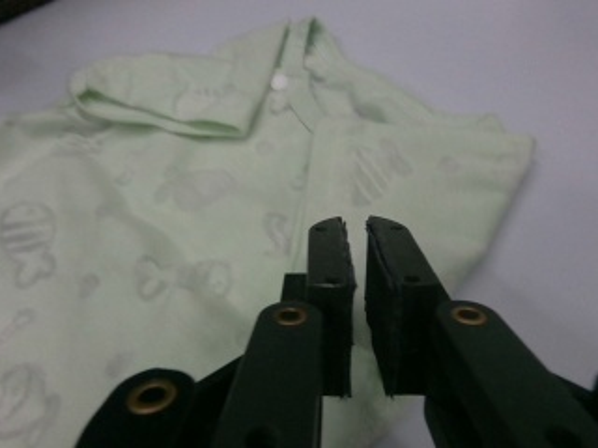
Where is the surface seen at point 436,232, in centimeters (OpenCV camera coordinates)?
(4.8, 0.3, 13.9)

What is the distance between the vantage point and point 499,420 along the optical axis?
48 millimetres

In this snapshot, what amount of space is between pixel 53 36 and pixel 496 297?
0.280 m

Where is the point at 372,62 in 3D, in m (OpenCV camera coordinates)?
(0.037, -0.081, 0.200)

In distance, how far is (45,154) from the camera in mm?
179

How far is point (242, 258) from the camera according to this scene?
13.7 cm

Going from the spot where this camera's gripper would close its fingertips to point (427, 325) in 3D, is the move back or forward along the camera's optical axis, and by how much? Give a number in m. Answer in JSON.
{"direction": "back", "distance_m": 0.038}

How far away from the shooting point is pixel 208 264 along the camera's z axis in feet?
0.452

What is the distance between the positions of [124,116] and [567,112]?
0.192 meters

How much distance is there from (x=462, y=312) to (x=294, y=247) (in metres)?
0.075

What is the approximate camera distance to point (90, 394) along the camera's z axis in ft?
0.366

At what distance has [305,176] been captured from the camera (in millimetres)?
159

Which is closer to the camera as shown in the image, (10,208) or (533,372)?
(533,372)

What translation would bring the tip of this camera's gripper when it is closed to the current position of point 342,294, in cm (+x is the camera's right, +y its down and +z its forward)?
(-0.7, 0.7, -3.7)

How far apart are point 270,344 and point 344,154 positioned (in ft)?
0.377

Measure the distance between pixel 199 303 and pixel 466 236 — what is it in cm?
9.0

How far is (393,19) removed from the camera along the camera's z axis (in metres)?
0.220

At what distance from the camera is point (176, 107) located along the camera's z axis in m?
0.182

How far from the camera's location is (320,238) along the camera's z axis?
0.093 meters

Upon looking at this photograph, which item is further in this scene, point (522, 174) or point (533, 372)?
point (522, 174)

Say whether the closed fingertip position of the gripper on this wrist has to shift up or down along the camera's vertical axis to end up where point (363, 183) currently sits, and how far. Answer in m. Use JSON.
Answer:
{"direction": "up", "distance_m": 0.022}

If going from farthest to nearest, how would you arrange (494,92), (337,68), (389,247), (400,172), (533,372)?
(337,68) > (494,92) > (400,172) > (389,247) > (533,372)

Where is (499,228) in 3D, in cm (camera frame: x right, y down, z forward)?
(7.1, 0.2, 13.9)

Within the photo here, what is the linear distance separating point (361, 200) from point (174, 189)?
7.2 cm

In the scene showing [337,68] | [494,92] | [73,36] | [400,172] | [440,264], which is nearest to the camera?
[440,264]

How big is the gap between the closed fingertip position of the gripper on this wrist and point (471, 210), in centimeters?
5.7

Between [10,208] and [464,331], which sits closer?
[464,331]
